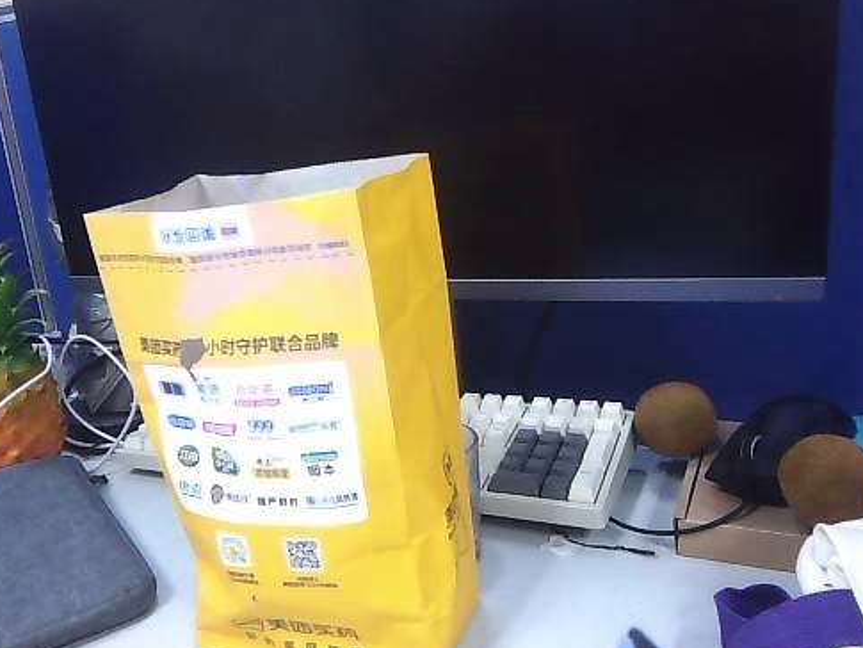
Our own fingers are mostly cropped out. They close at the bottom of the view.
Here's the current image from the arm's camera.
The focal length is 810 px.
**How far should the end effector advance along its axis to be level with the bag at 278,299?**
about 26.3 centimetres

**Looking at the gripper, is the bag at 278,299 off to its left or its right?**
left

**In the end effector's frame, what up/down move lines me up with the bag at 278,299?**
10.3 centimetres down

